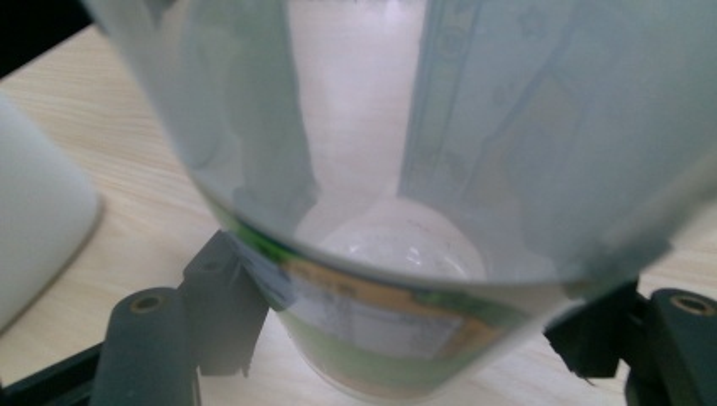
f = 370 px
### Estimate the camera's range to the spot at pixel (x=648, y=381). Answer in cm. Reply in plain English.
I'd say 6.8 centimetres.

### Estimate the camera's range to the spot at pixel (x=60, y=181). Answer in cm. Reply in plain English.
I'd say 23.0 centimetres.

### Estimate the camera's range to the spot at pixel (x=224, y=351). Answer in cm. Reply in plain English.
I'd say 7.5 centimetres.

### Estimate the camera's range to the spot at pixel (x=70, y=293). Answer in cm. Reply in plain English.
I'd say 22.2 centimetres.

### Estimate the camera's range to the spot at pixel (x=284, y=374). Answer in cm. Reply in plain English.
I'd say 16.8 centimetres.

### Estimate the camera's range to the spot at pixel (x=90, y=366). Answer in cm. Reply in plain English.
I'd say 6.3 centimetres.

